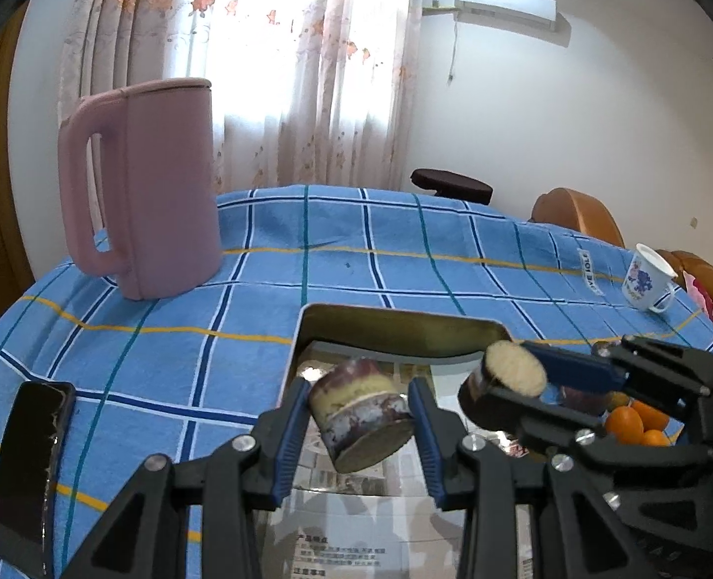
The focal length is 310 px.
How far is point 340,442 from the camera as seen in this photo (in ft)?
0.286

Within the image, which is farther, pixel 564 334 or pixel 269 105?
pixel 269 105

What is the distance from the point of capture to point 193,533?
3.75 inches

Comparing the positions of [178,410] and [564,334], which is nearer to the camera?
[178,410]

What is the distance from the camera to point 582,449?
0.065 meters

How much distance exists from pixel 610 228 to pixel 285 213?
4.986ft

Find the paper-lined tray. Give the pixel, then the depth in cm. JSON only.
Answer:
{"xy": [397, 327], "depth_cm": 21.4}

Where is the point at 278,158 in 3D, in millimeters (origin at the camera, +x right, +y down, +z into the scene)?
(-361, -610, 1283)

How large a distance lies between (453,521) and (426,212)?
1.219 ft

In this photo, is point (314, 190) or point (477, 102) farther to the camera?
point (477, 102)

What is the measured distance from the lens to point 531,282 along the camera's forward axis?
371mm

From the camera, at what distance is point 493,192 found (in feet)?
7.573

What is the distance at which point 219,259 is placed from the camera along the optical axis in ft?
1.052

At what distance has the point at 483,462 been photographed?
0.064 metres

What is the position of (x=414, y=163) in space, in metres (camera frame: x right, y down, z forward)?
(0.503, -1.107, 2.467)

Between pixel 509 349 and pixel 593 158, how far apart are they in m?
2.751

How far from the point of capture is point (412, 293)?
315mm

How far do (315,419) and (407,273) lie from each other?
0.878 ft
